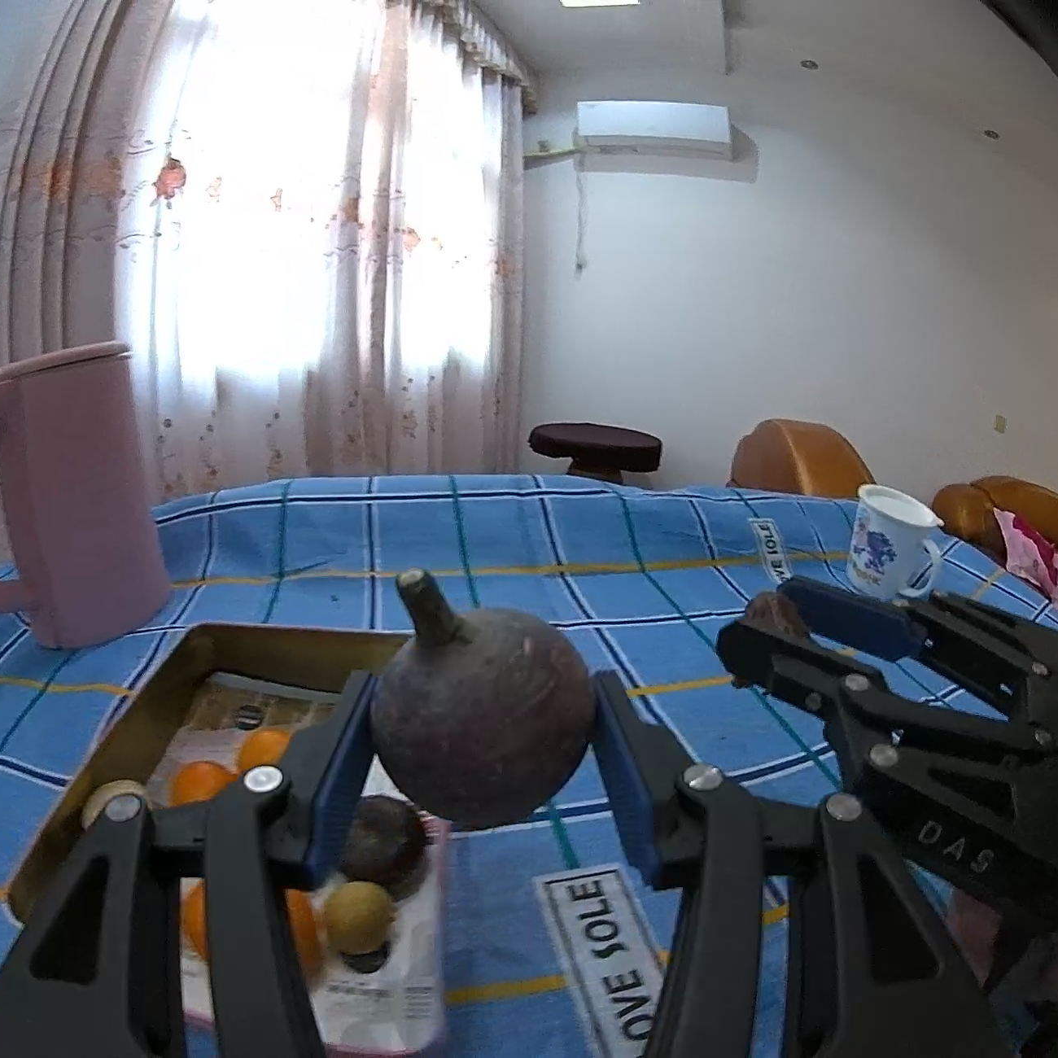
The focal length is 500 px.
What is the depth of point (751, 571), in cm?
43.2
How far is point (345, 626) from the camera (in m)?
0.338
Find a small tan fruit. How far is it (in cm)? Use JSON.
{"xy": [357, 916], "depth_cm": 12.8}
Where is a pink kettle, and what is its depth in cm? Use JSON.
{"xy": [59, 497], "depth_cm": 24.7}
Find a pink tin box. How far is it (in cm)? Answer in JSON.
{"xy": [115, 725], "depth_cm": 16.3}
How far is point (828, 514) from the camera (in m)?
0.481
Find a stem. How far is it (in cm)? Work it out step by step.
Location: (434, 610)
Edge pixels: (414, 570), (444, 645)
Size in pixels = √((444 − 414)² + (645 − 570)²) = 81 px
Physical size ≈ 1.6 cm
Distance = focal length × physical size ÷ size in pixels = 500 × 1.6 ÷ 81 = 9.9 cm
